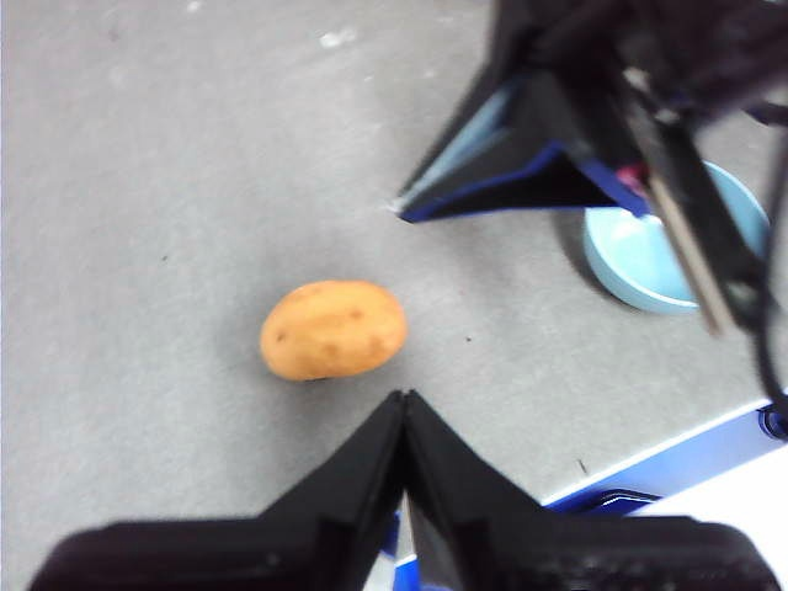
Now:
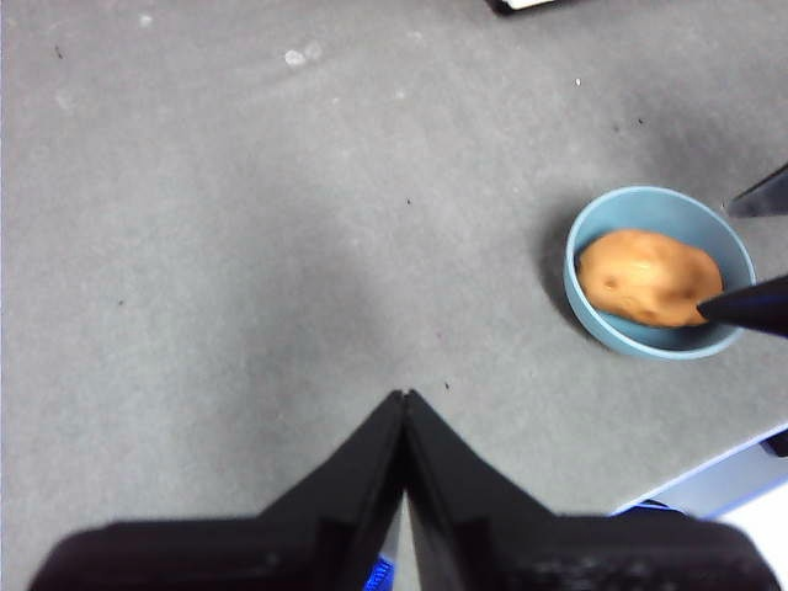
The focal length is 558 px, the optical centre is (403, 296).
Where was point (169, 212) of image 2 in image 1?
[211, 177]
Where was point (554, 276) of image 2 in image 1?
[574, 241]
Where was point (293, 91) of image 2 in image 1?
[328, 70]
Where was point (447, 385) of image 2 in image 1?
[468, 339]
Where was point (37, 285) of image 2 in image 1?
[89, 239]
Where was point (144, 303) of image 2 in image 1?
[187, 257]
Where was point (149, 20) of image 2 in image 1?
[197, 5]
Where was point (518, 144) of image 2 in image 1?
hidden
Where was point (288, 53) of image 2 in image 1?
[325, 36]
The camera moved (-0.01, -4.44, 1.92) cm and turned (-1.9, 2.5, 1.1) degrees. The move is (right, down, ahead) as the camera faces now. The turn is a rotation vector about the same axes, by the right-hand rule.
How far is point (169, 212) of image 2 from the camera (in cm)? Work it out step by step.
In image 1: (211, 177)
Lens distortion: small
Corrected for the turn = (211, 177) rotated by (1.9, -2.5, -1.1) degrees = (179, 159)
Disparity in y = 159 − 212 = -53 px
Pixels from centre = 159 − 296 = -137 px
Depth = (focal length × move down − pixels from centre × move ahead) ÷ disparity = (558 × (-4.44) − (-137) × 1.92) ÷ (-53) = (-2477.52 − (-263.04)) ÷ (-53) = -2214.48 ÷ (-53) = 41.8 cm
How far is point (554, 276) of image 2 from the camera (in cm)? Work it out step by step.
In image 1: (574, 241)
Lens distortion: small
Corrected for the turn = (574, 241) rotated by (1.9, -2.5, -1.1) degrees = (547, 220)
Disparity in y = 220 − 276 = -56 px
Pixels from centre = 220 − 296 = -76 px
Depth = (focal length × move down − pixels from centre × move ahead) ÷ disparity = (558 × (-4.44) − (-76) × 1.92) ÷ (-56) = (-2477.52 − (-145.92)) ÷ (-56) = -2331.6 ÷ (-56) = 41.6 cm
